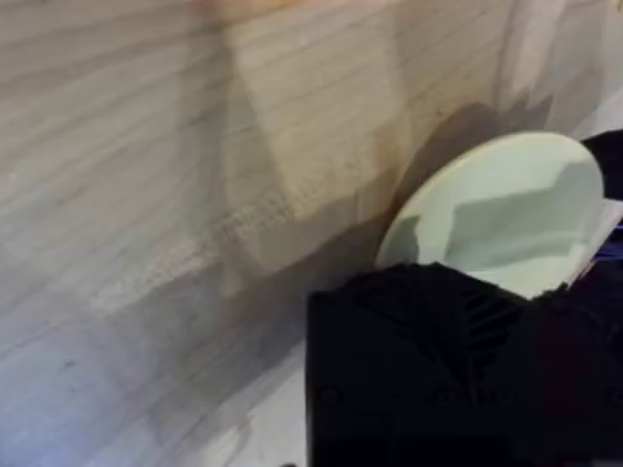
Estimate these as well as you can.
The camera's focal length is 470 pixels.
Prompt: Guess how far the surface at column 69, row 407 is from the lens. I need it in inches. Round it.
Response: 4

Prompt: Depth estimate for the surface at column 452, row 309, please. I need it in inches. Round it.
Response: 7

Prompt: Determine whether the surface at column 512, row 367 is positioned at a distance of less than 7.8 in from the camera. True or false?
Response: True

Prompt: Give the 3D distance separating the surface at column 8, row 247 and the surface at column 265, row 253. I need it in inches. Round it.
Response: 3

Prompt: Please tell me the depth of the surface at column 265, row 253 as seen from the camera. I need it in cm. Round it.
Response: 14

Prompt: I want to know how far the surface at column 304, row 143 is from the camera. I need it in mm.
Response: 138

